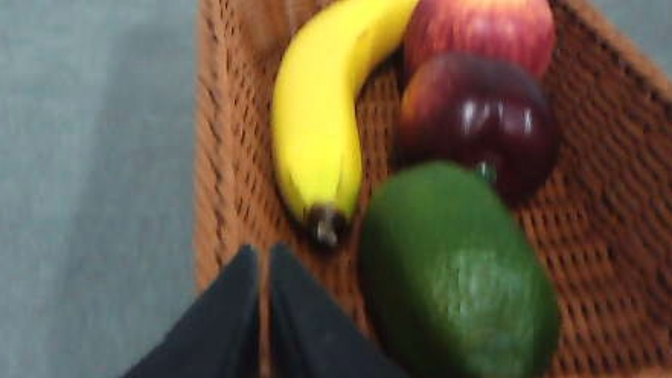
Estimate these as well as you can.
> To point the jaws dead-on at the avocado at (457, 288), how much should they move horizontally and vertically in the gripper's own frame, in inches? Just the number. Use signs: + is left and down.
[-2.2, 2.1]
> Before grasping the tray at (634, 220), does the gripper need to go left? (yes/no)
No.
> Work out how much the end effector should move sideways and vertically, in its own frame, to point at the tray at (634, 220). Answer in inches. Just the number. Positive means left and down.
[-5.6, 2.7]
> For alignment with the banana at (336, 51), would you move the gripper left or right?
right
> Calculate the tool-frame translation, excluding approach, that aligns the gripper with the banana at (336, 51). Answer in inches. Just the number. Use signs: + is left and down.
[-1.3, 0.9]
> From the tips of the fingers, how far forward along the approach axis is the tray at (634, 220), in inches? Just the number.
5.2
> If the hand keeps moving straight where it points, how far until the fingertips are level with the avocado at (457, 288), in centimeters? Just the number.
6.7
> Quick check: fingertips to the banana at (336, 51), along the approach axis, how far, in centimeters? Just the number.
21.0
